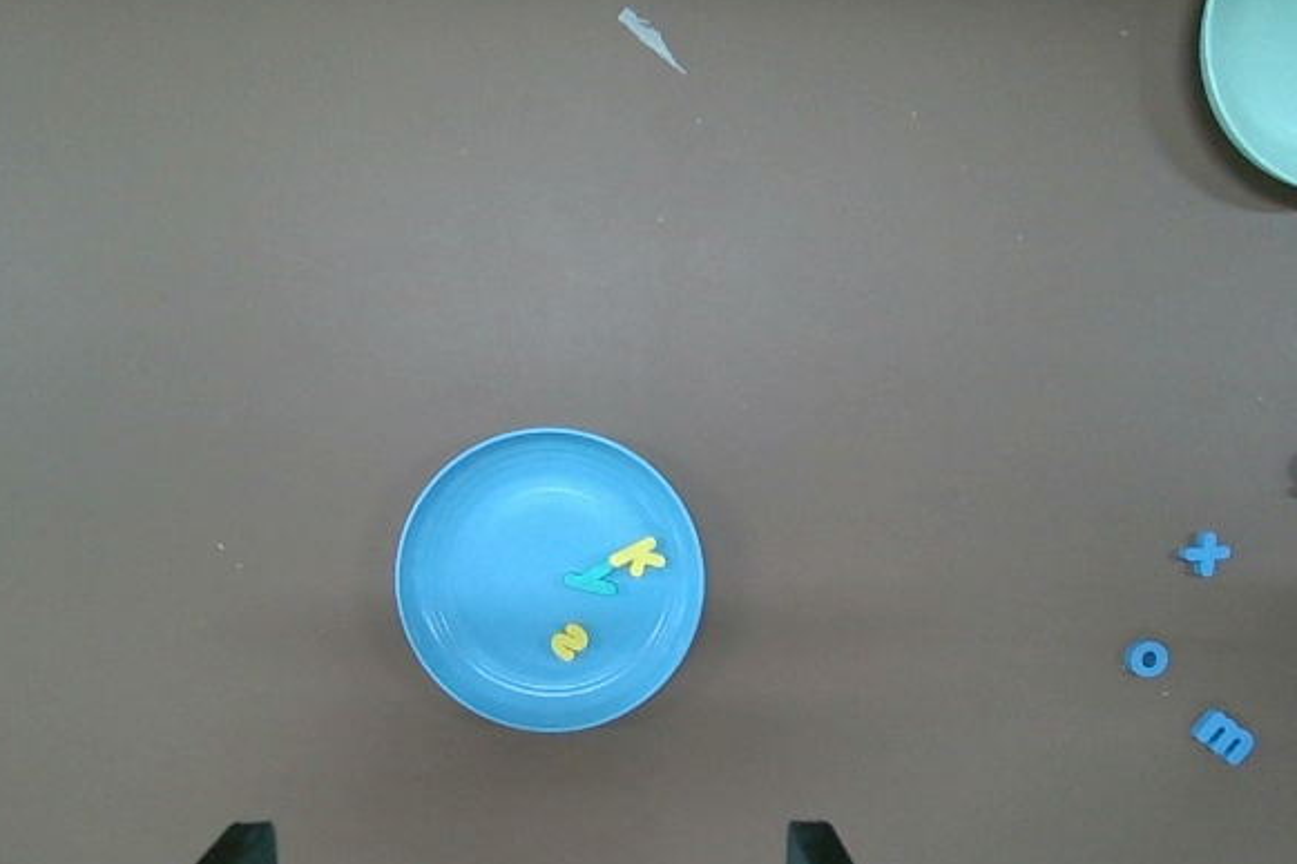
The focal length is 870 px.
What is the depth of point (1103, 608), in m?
0.58
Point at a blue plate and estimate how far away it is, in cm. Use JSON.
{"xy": [530, 510], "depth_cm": 56.7}
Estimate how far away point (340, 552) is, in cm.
57.8
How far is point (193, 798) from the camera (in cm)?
59.7
